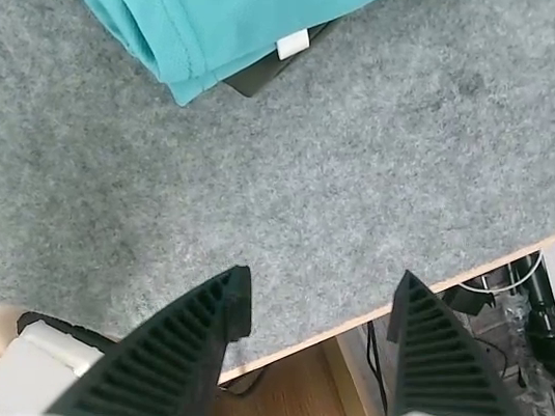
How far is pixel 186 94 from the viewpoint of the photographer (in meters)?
0.18

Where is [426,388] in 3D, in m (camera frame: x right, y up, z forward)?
(0.028, -0.034, 0.089)

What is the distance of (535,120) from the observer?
24.6cm

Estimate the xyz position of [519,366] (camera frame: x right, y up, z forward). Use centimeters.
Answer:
(60.7, -39.8, 117.7)

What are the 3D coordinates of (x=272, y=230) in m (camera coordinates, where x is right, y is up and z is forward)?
(-0.003, -0.012, 0.250)

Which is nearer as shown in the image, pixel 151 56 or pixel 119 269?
pixel 151 56

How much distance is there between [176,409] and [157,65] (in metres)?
0.12

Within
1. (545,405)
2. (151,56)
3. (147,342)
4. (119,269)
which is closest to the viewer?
(147,342)

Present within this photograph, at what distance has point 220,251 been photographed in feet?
0.82

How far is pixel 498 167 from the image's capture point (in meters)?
0.25

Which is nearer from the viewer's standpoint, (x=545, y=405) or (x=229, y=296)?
(x=229, y=296)

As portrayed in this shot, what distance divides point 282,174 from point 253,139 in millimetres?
24

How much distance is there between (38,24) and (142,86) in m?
0.05

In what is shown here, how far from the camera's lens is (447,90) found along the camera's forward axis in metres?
0.24

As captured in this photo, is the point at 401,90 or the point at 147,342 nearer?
the point at 147,342

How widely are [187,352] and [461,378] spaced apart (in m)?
0.05

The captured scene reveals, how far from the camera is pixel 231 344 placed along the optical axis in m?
0.27

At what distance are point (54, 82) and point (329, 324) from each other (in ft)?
0.62

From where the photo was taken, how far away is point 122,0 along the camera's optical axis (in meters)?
0.17

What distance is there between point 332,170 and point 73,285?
14.8 cm

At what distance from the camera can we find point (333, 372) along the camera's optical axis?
1.400 feet

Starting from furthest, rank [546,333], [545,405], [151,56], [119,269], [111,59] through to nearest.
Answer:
1. [545,405]
2. [546,333]
3. [119,269]
4. [111,59]
5. [151,56]

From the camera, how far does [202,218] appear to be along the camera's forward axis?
24.3cm
